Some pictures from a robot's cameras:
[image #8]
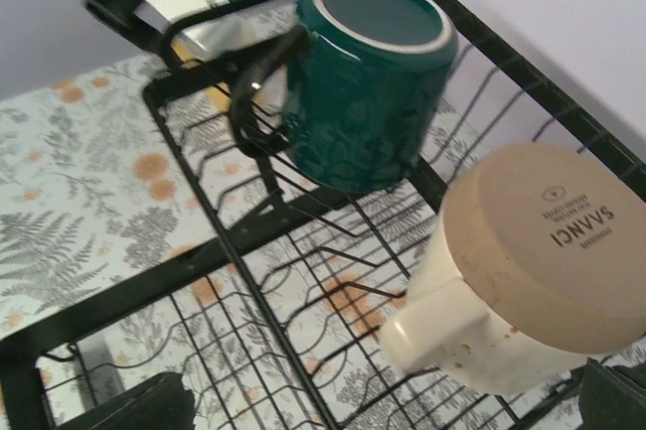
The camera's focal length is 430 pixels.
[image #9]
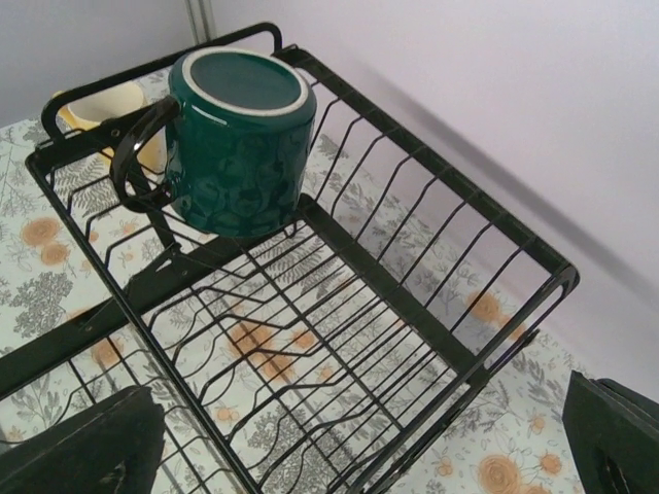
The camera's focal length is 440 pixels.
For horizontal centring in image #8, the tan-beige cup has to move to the left.
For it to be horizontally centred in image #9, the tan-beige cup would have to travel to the right.
